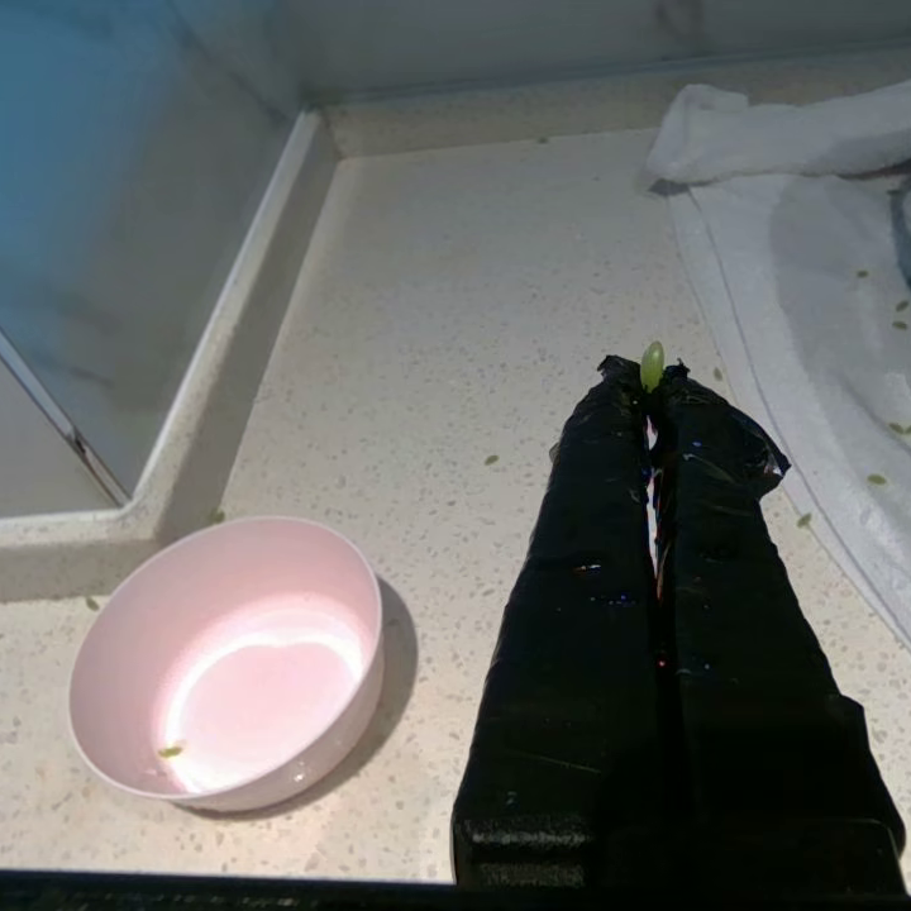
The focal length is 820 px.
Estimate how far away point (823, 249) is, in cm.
49.1
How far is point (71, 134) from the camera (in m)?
0.34
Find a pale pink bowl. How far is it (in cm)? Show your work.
Pixel: (225, 675)
Endpoints: (225, 524), (225, 811)
Span in pixels = 811 − 524 = 287 px
Physical span ≈ 11.6 cm
Depth = focal length × physical span ÷ span in pixels = 820 × 11.6 ÷ 287 = 33.1 cm
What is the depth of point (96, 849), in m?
0.31
